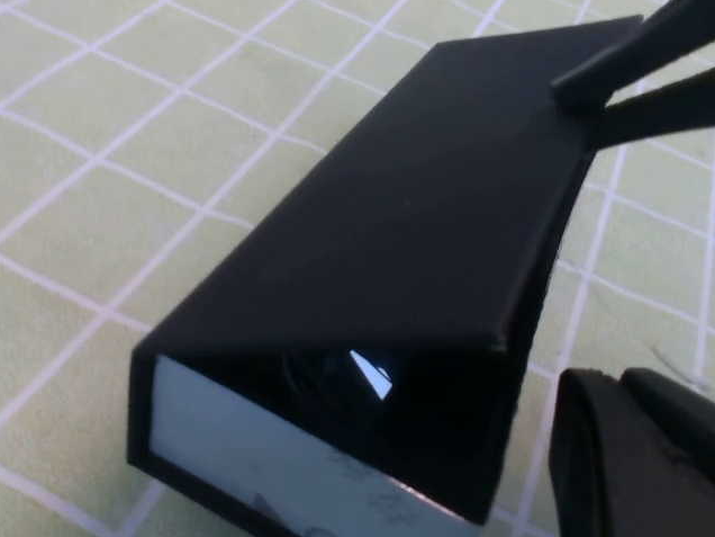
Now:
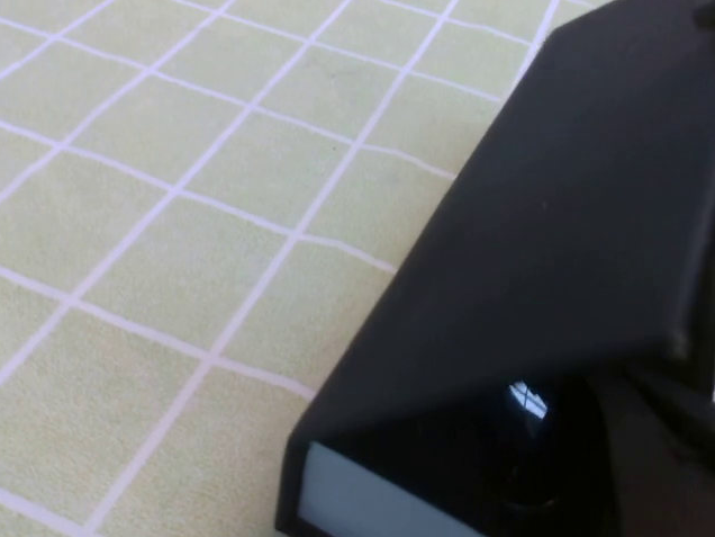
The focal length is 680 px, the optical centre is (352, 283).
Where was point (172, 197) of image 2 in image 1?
[93, 165]
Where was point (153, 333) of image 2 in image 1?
[56, 286]
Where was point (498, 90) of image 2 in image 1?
hidden
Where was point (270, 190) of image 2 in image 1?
[187, 168]
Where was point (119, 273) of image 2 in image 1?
[32, 229]
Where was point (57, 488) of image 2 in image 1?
out of view
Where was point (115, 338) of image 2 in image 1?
[19, 286]
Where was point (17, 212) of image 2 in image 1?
out of view
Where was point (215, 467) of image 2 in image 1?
[94, 406]
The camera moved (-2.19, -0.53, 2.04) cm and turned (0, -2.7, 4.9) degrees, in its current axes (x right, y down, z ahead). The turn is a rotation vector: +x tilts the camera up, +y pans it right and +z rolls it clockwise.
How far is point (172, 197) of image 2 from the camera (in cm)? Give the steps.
Match in image 1: (93, 165)
Lens distortion: small
Without the rotation = (93, 165) rotated by (0, 2.7, -4.9) degrees = (120, 188)
Parallax in x = 120 - 172 = -52 px
Pixels from centre = 120 - 352 = -232 px
Depth = (focal length * move right - pixels from centre * move ahead) / parallax = (680 * (-2.19) - (-232) * 2.04) / (-52) = (-1489.2 - (-473.28)) / (-52) = -1015.92 / (-52) = 19.5 cm
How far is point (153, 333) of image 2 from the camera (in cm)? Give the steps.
Match in image 1: (56, 286)
Lens distortion: small
Without the rotation = (56, 286) rotated by (0, 2.7, -4.9) degrees = (95, 309)
Parallax in x = 95 - 153 = -58 px
Pixels from centre = 95 - 352 = -257 px
Depth = (focal length * move right - pixels from centre * move ahead) / parallax = (680 * (-2.19) - (-257) * 2.04) / (-58) = (-1489.2 - (-524.28)) / (-58) = -964.92 / (-58) = 16.6 cm
